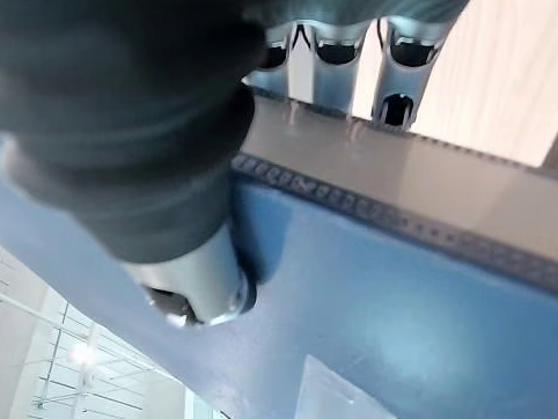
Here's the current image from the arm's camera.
What's the camera depth reading for the spot at pixel <513, 201>? Answer in a sentence. Answer: It's 0.081 metres away.
If you stretched a string from the spot at pixel <256, 217> straight to the spot at pixel <513, 201>, how long would it be? Tell me briefly. Answer: Somewhere around 0.055 metres.
I'd like the distance from the camera to the spot at pixel <193, 169>. Tell me briefly. Answer: 0.064 metres from the camera.
